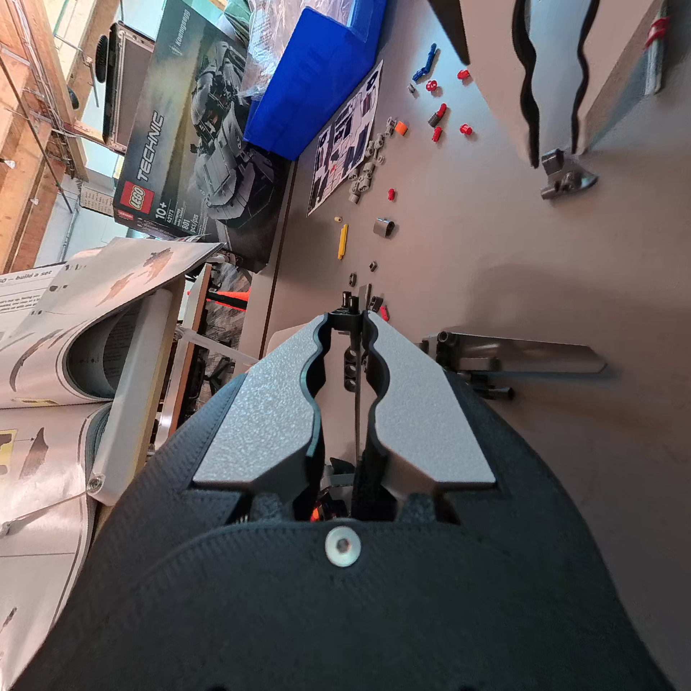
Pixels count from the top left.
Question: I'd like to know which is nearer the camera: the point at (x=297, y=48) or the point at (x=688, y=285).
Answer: the point at (x=688, y=285)

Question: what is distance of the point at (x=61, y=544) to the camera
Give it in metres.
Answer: 0.226m

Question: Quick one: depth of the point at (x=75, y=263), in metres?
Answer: 0.387m

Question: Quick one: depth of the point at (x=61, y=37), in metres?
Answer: 4.578m

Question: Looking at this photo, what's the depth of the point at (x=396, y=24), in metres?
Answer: 0.358m

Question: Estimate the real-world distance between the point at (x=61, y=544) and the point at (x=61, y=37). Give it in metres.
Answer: 7.891m

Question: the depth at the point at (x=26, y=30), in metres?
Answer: 3.680m

